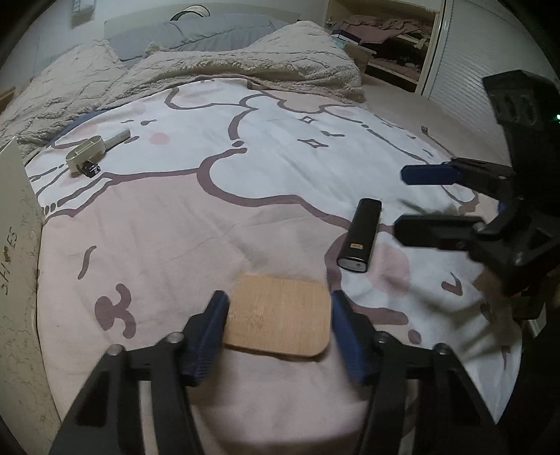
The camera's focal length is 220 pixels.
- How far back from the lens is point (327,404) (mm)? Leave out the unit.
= 79
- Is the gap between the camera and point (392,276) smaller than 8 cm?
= No.
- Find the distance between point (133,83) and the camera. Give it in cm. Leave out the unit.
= 33.7
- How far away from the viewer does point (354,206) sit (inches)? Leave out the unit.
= 7.2
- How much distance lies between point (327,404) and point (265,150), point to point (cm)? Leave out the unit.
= 23.2
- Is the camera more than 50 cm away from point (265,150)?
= No.
